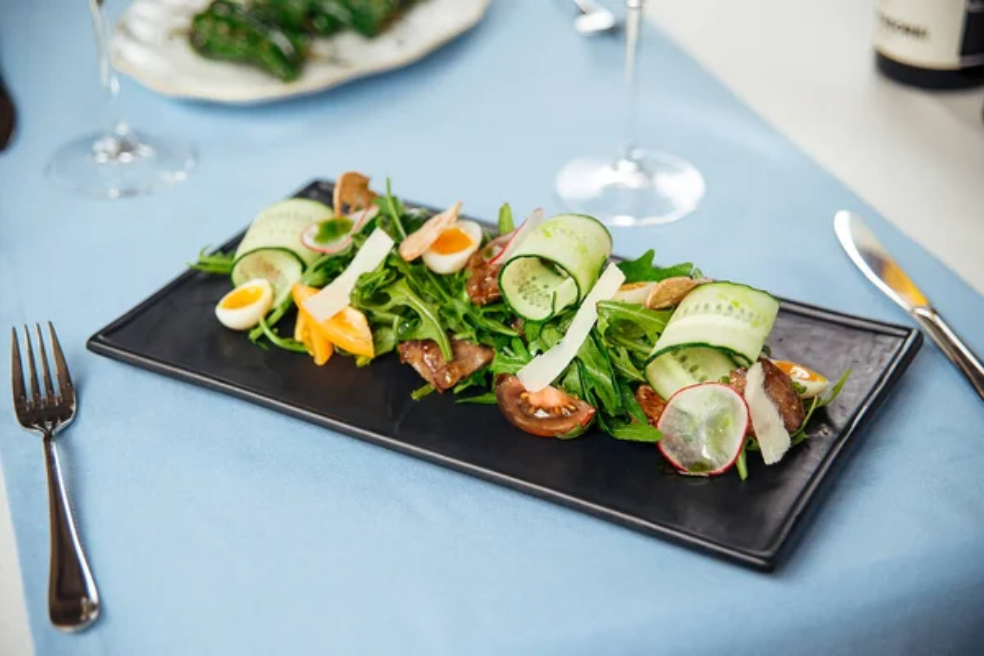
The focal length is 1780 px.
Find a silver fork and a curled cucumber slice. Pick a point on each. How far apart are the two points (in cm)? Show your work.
Silver fork: pixel (63, 525), depth ≈ 72.4 cm
Curled cucumber slice: pixel (555, 266), depth ≈ 79.7 cm
Difference in the image plane ≈ 22.9 cm
Depth difference = 79.7 - 72.4 = 7.3 cm
Total distance = sqrt(difference in the image plane^2 + depth difference^2) = sqrt(22.9^2 + 7.3^2) = 24.0 cm
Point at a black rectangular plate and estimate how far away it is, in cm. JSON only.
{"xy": [515, 451], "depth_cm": 73.6}
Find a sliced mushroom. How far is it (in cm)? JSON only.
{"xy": [671, 292], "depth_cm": 75.0}
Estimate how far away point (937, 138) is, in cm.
101.5
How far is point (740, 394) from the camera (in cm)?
71.1
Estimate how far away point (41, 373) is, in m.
0.83
